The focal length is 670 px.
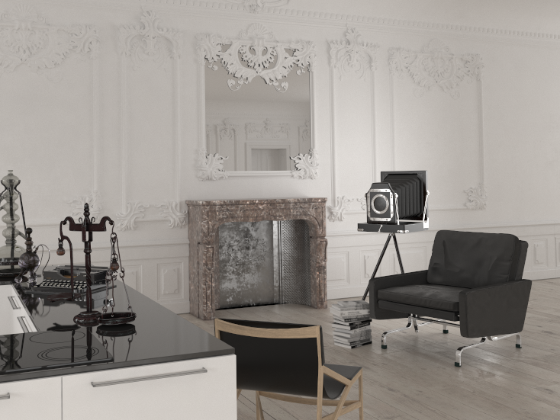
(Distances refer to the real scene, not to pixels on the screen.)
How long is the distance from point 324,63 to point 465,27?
2.24 m

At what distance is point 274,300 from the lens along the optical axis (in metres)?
8.05

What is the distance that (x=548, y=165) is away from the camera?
978 centimetres

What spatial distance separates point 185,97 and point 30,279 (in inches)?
155

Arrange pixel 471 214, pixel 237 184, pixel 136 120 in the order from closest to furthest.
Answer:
1. pixel 136 120
2. pixel 237 184
3. pixel 471 214

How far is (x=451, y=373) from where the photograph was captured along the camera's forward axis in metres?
5.17

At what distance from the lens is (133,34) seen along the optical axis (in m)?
7.04

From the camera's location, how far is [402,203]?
6.59 m

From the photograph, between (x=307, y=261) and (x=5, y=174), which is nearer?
(x=5, y=174)

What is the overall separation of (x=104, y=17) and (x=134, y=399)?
561cm

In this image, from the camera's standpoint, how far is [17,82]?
6.57 metres

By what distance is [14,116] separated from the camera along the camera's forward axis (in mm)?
6574

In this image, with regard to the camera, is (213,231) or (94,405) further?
(213,231)

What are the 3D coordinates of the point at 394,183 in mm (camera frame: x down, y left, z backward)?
(-266, -1112, -6673)

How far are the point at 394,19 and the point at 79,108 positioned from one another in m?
4.14

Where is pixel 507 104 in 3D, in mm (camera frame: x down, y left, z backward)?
(-1459, -3134, -9417)

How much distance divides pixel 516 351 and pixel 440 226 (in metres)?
3.27

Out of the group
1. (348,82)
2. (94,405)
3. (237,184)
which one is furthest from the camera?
(348,82)

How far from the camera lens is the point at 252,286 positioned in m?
7.92

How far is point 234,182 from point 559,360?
12.3 ft

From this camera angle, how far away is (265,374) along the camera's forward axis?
11.1 ft

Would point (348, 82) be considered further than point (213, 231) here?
Yes

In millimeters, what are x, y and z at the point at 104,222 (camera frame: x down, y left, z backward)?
(53, 720, -2736)
